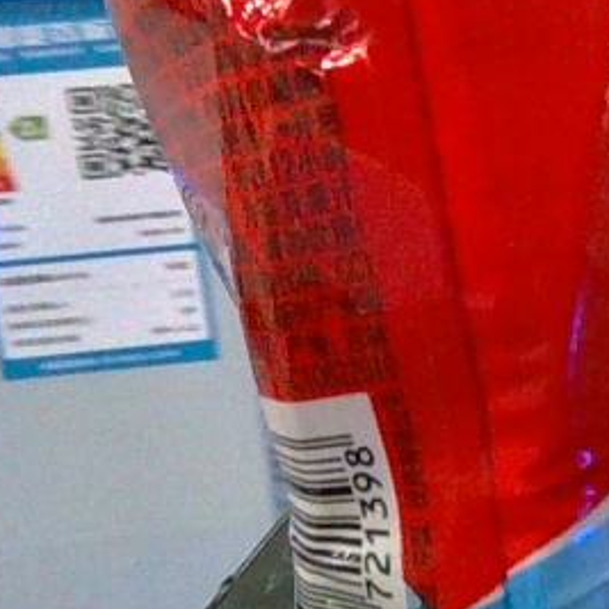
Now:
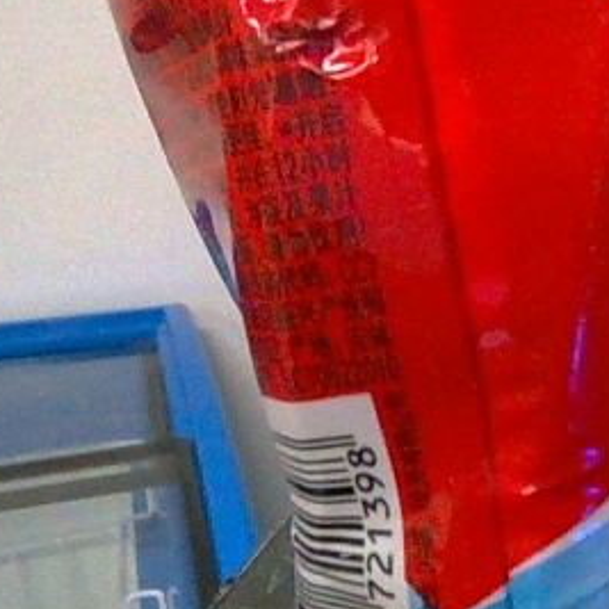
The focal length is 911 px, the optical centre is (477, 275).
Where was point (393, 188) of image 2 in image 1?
moved
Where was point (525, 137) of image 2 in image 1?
moved
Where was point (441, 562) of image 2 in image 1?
moved
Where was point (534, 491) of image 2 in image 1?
moved
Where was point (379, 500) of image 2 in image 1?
moved
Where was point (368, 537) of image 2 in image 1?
moved
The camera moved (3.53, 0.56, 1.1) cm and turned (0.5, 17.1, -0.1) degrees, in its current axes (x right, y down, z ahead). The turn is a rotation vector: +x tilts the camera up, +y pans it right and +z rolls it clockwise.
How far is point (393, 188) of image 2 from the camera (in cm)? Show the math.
In image 1: it moved, so can't triangulate
Estimated depth ≈ 6.0 cm
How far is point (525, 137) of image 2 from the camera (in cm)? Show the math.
In image 1: it moved, so can't triangulate
Estimated depth ≈ 6.0 cm
